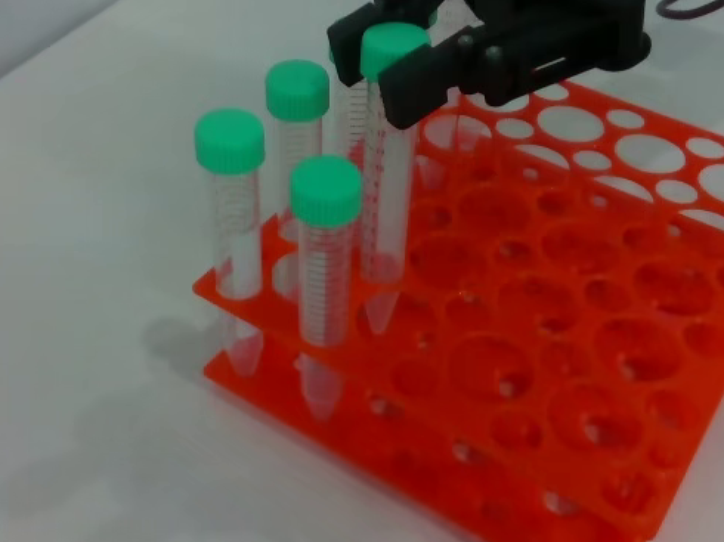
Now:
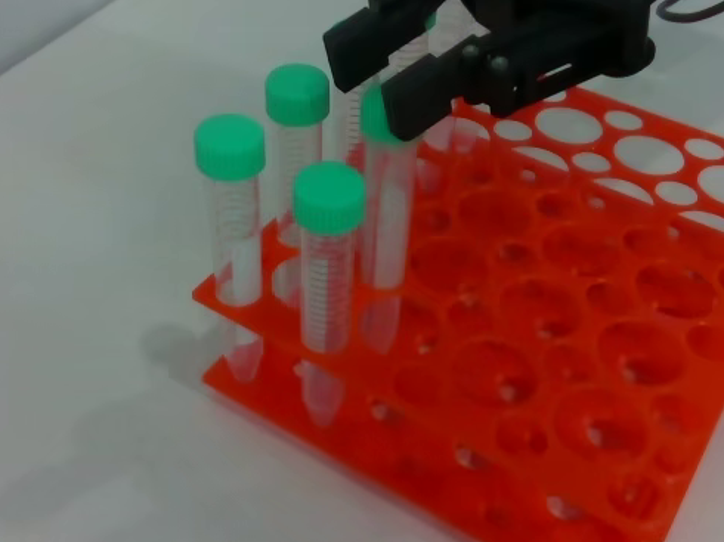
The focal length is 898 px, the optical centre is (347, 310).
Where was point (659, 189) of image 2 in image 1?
[660, 188]
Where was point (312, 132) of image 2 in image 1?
[313, 127]
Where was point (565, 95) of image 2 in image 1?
[567, 93]
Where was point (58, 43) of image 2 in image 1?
[63, 39]
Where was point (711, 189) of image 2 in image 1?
[711, 188]
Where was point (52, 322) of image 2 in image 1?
[54, 315]
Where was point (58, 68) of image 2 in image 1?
[62, 64]
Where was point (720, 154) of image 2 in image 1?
[721, 153]
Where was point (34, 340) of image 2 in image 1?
[36, 333]
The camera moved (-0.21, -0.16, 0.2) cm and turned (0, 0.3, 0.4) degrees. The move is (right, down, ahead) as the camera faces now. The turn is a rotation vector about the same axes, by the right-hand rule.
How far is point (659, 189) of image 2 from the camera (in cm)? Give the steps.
Match in image 1: (660, 188)
Lens distortion: small
With the camera's turn undone = (660, 188) rotated by (0, -0.3, -0.4) degrees = (654, 186)
Parallax in x = 654 - 659 = -5 px, too small to triangulate
Estimated depth ≈ 37.4 cm
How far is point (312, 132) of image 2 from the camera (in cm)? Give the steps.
Match in image 1: (313, 127)
Lens distortion: small
With the camera's turn undone = (313, 127) rotated by (0, -0.3, -0.4) degrees = (307, 127)
Parallax in x = 307 - 312 = -5 px, too small to triangulate
Estimated depth ≈ 29.0 cm
